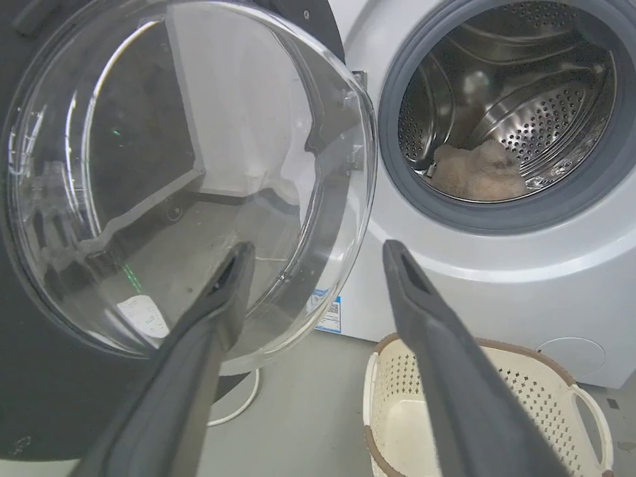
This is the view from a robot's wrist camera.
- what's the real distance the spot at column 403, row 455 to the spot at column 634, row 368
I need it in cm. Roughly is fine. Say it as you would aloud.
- Forty-three centimetres
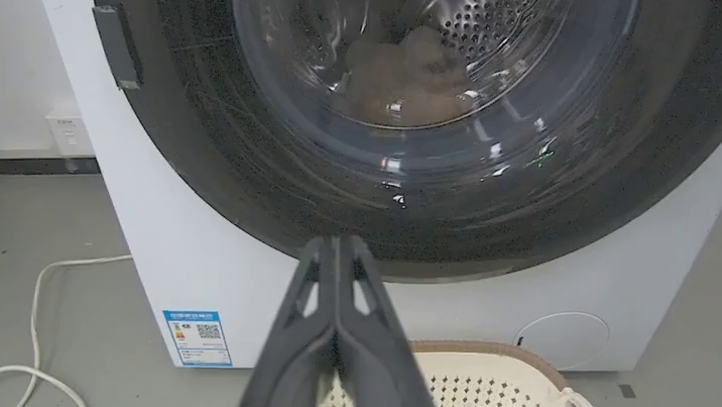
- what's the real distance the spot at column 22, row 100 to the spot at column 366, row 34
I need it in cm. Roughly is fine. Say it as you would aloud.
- Ninety-six centimetres
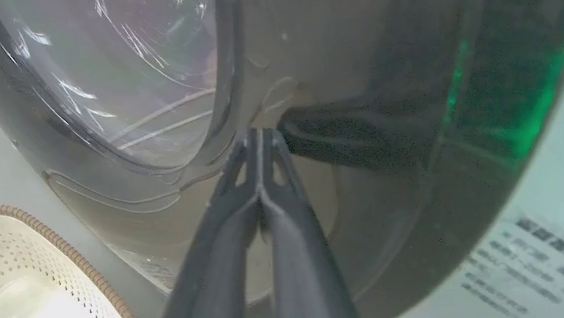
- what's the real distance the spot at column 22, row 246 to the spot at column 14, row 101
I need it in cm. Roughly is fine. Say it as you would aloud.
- Twenty-seven centimetres
